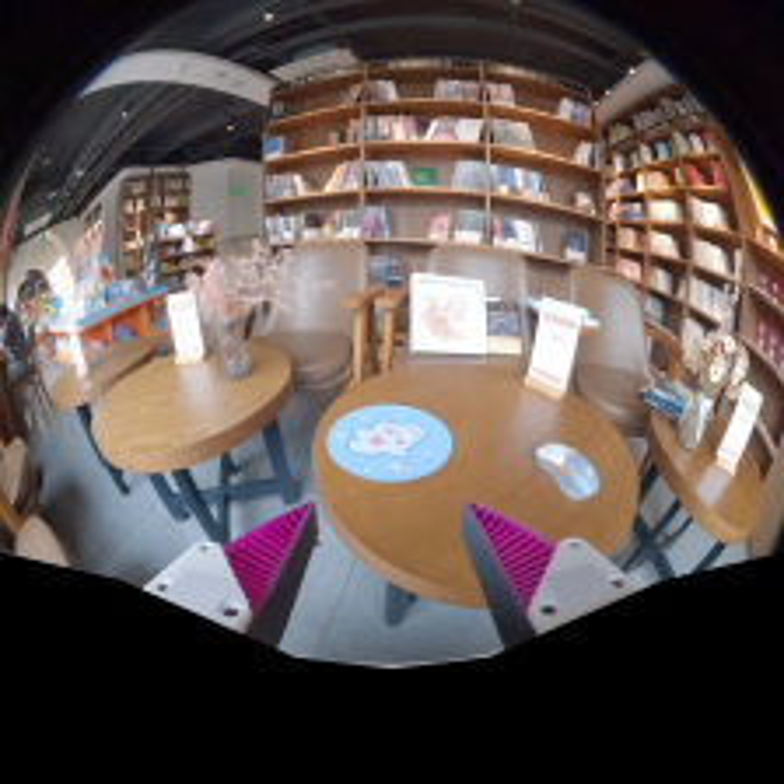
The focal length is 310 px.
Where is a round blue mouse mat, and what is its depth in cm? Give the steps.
Location: (390, 439)
Edges: (327, 444), (449, 444)
Size in the image = 449 - 327 = 122 px
Physical size: about 20.1 cm
Distance = focal length * physical size / size in the image = 310 * 20.1 / 122 = 51.1 cm
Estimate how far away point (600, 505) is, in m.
0.358
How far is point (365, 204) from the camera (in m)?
1.923
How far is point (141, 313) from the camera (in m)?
2.159
